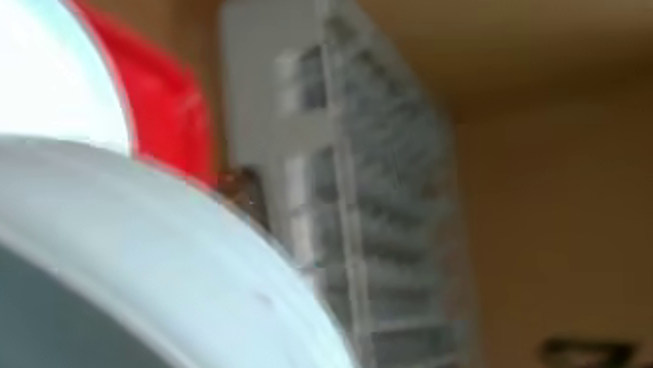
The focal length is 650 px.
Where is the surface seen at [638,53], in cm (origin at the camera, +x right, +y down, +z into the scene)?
(40.8, -17.1, 83.4)

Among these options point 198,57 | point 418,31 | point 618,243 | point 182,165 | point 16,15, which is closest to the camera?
point 16,15

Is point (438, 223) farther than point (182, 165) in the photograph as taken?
Yes

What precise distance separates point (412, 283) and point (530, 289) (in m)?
0.23

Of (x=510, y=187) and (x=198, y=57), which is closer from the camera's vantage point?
(x=198, y=57)

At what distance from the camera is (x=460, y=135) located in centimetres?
100.1

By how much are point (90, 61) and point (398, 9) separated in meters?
0.43

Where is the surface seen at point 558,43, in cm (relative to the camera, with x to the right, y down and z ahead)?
(29.2, -17.6, 81.2)

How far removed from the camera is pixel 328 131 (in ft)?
1.84

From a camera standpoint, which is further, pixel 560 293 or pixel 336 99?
pixel 560 293

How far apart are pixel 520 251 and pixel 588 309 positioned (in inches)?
5.04

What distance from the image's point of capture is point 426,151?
93.4 centimetres

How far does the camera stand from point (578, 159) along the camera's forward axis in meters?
0.92

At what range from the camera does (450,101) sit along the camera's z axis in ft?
3.21

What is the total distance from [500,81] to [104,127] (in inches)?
25.02

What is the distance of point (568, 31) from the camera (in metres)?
0.79

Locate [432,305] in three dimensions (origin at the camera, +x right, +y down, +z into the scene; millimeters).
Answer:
(148, 169, 886)

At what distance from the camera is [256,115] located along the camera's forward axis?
1.924 ft

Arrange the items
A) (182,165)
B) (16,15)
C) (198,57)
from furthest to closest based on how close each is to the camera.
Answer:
(198,57) → (182,165) → (16,15)

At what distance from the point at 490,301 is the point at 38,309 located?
90.8cm

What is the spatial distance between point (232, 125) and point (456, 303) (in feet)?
1.66

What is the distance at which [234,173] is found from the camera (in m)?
0.58

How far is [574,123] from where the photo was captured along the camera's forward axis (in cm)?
92.7
